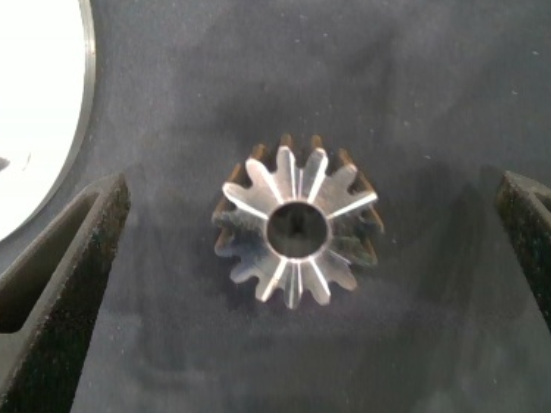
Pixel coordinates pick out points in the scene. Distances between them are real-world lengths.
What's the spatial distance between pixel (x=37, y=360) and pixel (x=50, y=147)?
I get 7.6 cm.

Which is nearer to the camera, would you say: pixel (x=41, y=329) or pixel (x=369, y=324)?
Should be pixel (x=41, y=329).

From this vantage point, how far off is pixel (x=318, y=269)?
I'd say 11.3 cm.

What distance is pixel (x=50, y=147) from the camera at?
13.4 cm, roughly.

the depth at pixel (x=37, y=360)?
That's 7.6 cm.

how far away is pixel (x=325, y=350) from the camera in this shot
Looks like 15.6 cm.

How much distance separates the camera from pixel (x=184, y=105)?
The depth is 13.7 cm.

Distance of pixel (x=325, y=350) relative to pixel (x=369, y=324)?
Roughly 1.7 cm in a straight line.

